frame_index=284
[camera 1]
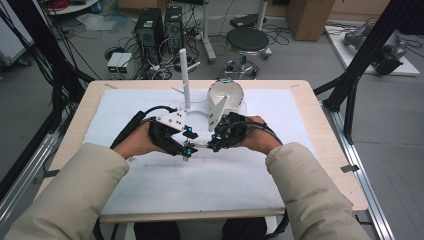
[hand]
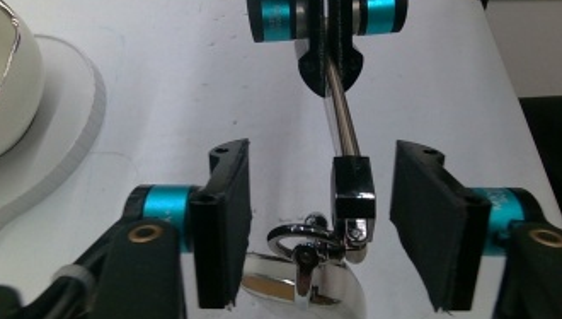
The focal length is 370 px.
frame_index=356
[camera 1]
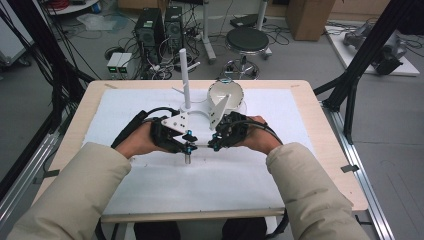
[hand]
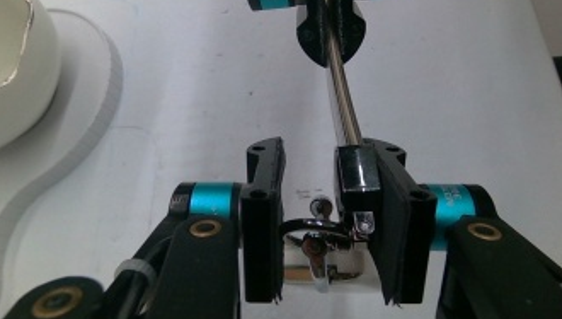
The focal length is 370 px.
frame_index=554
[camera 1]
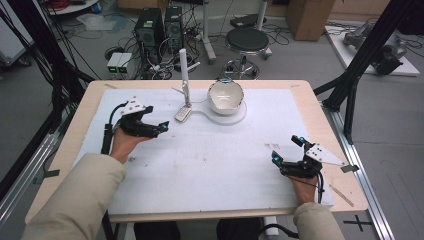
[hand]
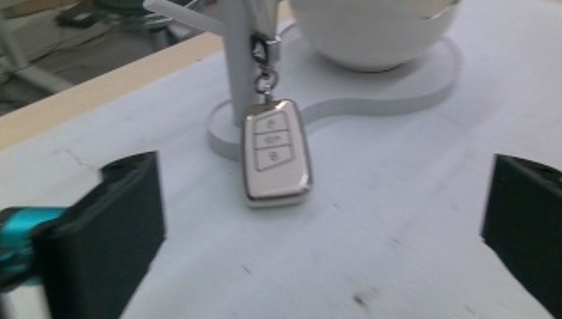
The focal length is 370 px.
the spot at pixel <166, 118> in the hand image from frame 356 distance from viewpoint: 27 centimetres
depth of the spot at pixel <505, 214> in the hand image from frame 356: 21 centimetres
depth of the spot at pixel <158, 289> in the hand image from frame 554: 19 centimetres
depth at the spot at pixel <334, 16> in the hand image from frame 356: 12 centimetres
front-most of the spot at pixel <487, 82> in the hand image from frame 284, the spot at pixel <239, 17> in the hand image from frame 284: The spot at pixel <487, 82> in the hand image from frame 284
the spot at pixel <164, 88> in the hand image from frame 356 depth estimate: 28 centimetres
